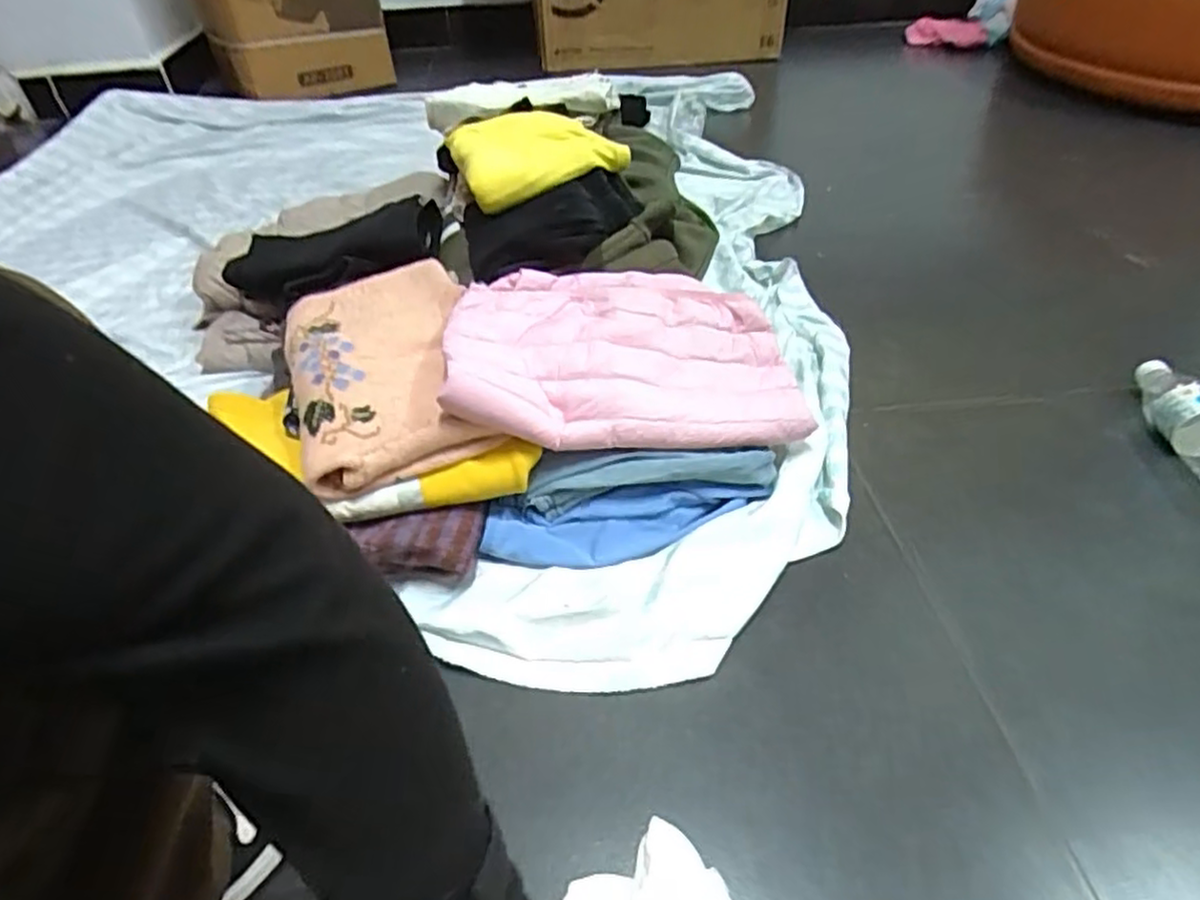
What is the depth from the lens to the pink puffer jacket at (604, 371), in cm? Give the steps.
Edge pixels: (439, 394), (808, 402)
Physical size parallel to the image plane ≈ 38.2 cm
Size in the image = √((808 − 439)² + (402 − 394)²) = 369 px
Focal length ≈ 720 px
Depth = focal length × physical size / size in the image = 720 × 38.2 / 369 = 74.5 cm
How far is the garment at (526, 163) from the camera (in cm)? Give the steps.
Edge pixels: (471, 196), (626, 145)
Physical size parallel to the image plane ≈ 20.7 cm
Size in the image = √((626 − 471)² + (196 − 145)²) = 163 px
Depth = focal length × physical size / size in the image = 720 × 20.7 / 163 = 91.4 cm
